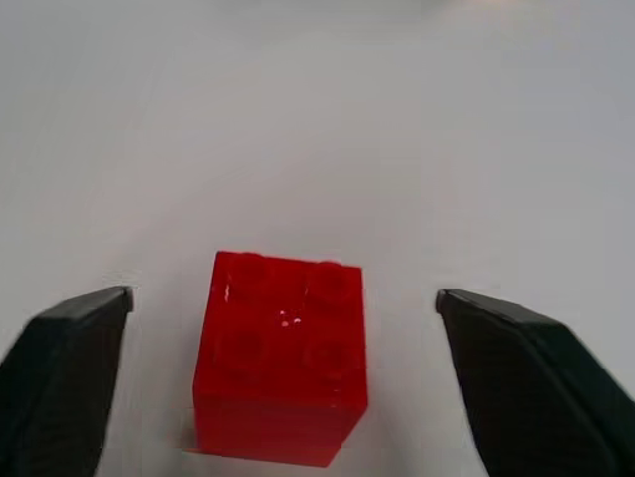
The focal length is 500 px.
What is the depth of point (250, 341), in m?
0.093
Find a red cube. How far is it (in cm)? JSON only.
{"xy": [279, 386], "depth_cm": 8.9}
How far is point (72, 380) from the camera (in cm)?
6.9
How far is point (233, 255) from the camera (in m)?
0.105
